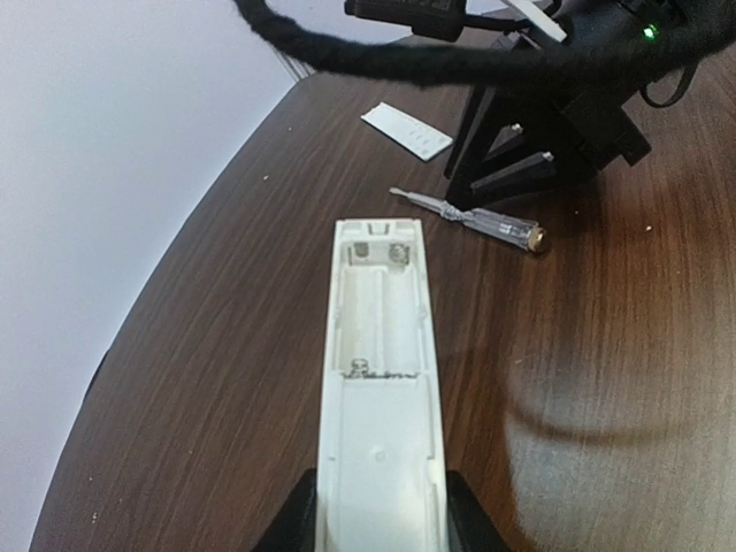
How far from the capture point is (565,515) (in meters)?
0.117

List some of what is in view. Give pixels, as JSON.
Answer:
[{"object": "black cable", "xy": [460, 63]}]

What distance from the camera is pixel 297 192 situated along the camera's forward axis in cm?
36.9

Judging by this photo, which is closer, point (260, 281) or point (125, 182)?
point (260, 281)

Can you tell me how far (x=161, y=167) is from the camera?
1.632 feet

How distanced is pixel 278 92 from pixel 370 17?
617 mm

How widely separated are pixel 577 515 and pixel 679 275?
4.58 inches

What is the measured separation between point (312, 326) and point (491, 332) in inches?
4.63

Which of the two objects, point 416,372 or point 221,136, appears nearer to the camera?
point 416,372

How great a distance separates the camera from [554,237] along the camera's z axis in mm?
193

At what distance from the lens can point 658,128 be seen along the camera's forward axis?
0.194 m

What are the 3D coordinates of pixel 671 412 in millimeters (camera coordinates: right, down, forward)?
(116, 49, 117)

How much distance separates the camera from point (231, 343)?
28.1 centimetres

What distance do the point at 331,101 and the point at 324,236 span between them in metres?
0.293

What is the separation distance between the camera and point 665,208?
0.540ft

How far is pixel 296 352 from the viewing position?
0.240 m

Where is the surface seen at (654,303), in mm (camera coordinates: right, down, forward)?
(125, 7, 144)

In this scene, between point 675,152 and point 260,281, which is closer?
point 675,152
